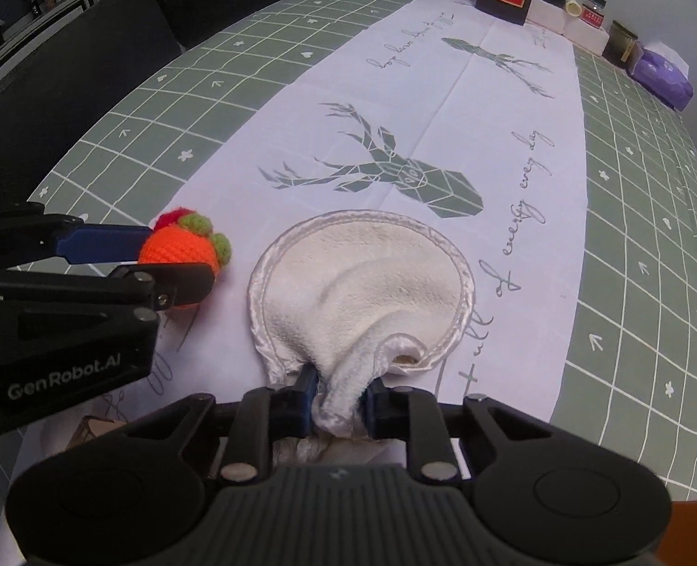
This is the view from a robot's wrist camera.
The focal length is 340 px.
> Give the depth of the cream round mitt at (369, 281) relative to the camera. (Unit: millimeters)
155mm
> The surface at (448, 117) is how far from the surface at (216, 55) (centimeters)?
28.1cm
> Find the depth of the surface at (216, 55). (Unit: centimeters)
32.3cm
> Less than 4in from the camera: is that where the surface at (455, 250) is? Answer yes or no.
no
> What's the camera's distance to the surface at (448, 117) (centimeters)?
27.3cm
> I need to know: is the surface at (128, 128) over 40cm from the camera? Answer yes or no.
no
